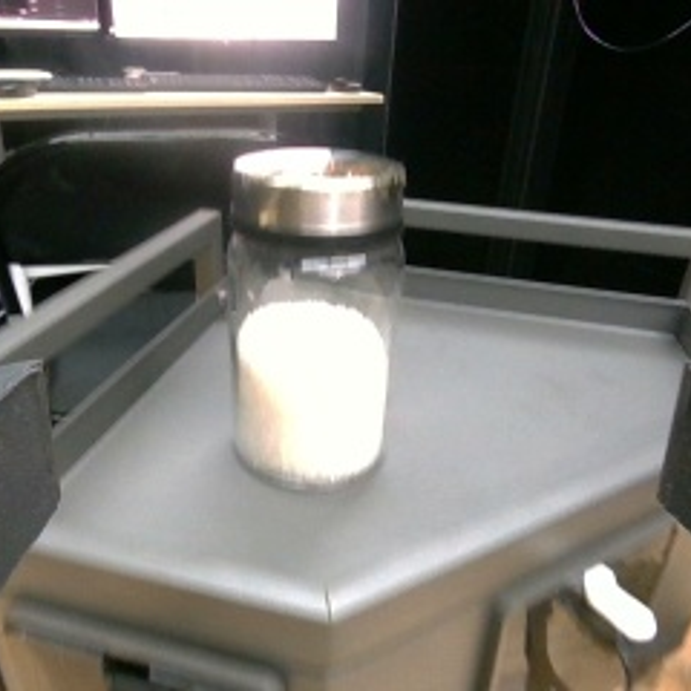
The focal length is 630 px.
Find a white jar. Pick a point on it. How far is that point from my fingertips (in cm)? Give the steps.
Where the fingertips would meet: at (350, 382), depth ≈ 11.2 cm
White jar: at (312, 326), depth ≈ 19.1 cm
Ahead = object depth - fingertip depth = 19.1 - 11.2 = 7.9 cm
Right of the fingertips ≈ -0.4 cm
Down from the fingertips ≈ -1.2 cm
Straight-line distance = √(ahead² + right² + down²) = √(7.9² + (-0.4)² + (-1.2)²) = 8.0 cm
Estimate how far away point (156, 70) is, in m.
1.865
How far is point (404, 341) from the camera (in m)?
0.315
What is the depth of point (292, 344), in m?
0.194
